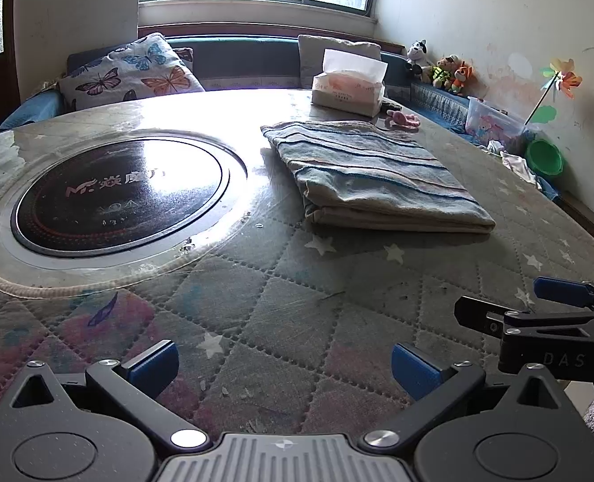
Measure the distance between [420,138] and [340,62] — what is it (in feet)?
0.694

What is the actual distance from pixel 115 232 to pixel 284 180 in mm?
169

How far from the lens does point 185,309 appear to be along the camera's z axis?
0.617 ft

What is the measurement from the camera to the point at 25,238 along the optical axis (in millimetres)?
219

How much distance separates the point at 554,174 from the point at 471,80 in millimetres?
929

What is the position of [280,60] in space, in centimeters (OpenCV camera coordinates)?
(-9.3, -110.8, 180.8)

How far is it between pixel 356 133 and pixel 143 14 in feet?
7.906

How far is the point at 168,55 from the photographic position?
4.550ft

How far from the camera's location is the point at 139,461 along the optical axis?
46 mm

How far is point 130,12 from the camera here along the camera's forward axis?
1396 millimetres

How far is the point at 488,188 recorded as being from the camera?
0.404 m

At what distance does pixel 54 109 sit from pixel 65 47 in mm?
623

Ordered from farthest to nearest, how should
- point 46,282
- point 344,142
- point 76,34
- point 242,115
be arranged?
point 76,34
point 242,115
point 344,142
point 46,282

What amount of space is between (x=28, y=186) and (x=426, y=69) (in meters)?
2.521

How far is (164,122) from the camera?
17.52 inches

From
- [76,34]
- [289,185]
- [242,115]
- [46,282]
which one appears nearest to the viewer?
[46,282]

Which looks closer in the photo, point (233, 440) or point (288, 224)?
point (233, 440)

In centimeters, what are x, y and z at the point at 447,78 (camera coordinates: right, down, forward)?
(107.5, -117.2, 198.8)

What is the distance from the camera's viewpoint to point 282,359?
0.171 metres

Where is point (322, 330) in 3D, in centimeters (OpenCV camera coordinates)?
(1.5, 5.2, 18.9)

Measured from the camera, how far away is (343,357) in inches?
6.94

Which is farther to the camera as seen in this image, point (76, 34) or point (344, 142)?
point (76, 34)

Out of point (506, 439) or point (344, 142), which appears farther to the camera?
point (344, 142)
